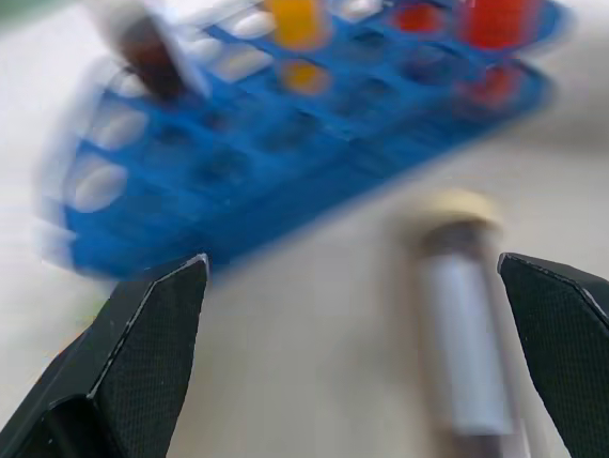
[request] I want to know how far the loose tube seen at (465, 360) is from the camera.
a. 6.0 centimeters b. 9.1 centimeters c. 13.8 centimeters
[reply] c. 13.8 centimeters
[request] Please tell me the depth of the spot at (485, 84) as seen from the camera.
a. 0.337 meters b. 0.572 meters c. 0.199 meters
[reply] c. 0.199 meters
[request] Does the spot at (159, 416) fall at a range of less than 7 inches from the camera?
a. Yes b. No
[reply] a. Yes
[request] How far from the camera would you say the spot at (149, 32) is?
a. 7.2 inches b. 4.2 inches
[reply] a. 7.2 inches
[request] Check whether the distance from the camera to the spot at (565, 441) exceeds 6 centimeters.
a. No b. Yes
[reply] b. Yes
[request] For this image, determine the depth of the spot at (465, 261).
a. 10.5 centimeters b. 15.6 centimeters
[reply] b. 15.6 centimeters
